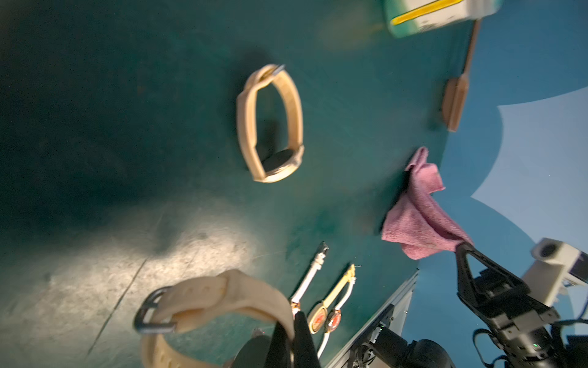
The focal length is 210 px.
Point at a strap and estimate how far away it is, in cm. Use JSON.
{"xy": [272, 74], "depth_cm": 12.9}
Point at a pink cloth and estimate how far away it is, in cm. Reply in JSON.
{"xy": [419, 226], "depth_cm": 33.3}
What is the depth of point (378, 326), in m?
0.469
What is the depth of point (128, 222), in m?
0.112
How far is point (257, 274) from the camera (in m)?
0.186
